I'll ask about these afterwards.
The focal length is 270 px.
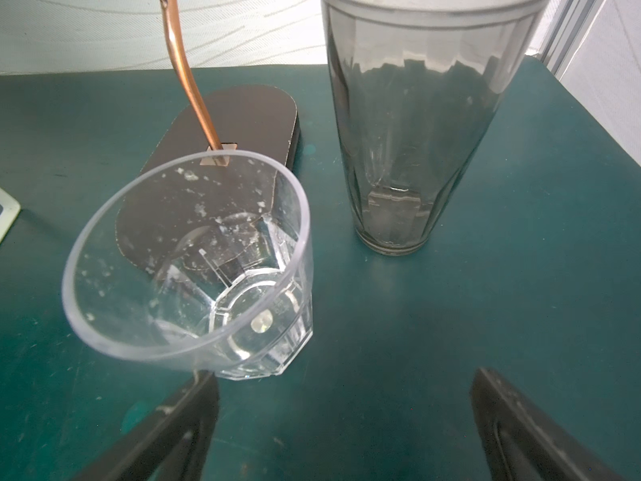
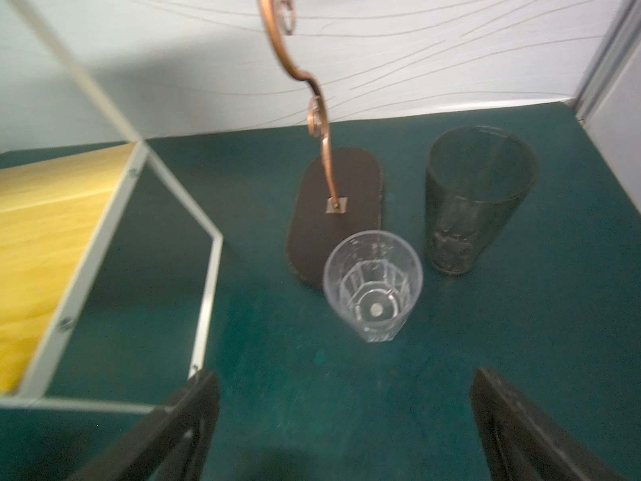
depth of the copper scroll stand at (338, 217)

About 0.361 m.

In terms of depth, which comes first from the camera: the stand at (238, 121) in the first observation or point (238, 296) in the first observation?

Point (238, 296) in the first observation.

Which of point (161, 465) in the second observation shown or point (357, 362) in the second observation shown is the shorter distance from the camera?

Point (161, 465) in the second observation shown.

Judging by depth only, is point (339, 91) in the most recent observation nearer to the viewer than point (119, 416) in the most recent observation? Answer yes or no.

No.

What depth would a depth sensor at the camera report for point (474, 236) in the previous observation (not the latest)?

About 0.202 m.

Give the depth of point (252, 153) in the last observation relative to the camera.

About 0.496 m.

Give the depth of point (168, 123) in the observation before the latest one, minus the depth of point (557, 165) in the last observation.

-0.058 m.

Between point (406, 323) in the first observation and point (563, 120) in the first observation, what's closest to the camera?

Point (406, 323) in the first observation.

